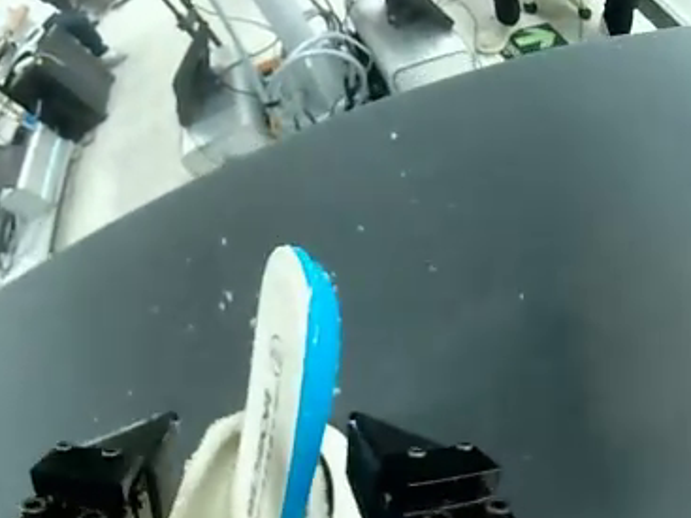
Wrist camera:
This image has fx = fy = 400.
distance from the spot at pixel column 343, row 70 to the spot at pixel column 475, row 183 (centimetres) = 87.7
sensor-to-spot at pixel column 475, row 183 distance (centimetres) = 20.9
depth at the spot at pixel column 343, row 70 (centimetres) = 96.0
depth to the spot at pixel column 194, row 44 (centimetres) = 87.0
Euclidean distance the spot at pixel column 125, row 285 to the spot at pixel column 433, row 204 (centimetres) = 21.9
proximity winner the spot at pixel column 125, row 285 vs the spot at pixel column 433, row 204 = spot at pixel column 433, row 204
